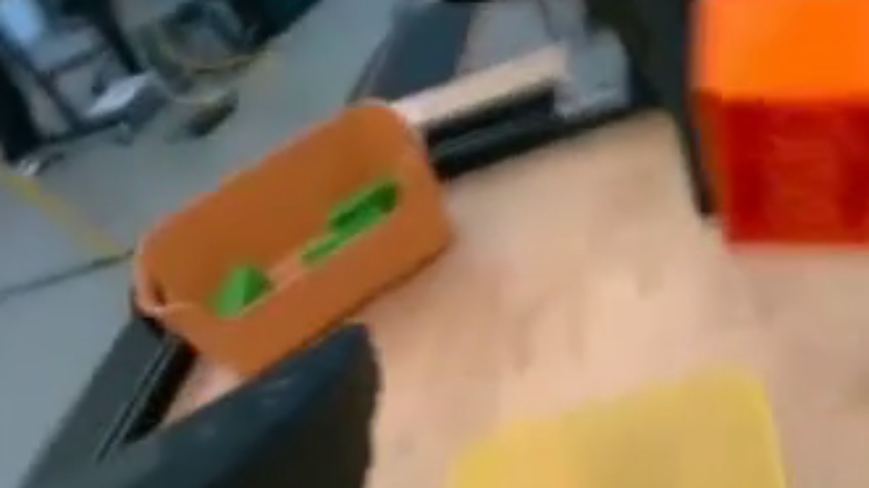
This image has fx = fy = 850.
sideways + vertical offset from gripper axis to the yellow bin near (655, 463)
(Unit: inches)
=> right by 1.0, down by 5.5
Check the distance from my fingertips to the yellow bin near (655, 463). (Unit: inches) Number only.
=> 9.0
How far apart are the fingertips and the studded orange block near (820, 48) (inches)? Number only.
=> 1.8
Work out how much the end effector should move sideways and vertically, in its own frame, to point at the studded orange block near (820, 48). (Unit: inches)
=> right by 0.8, up by 1.6
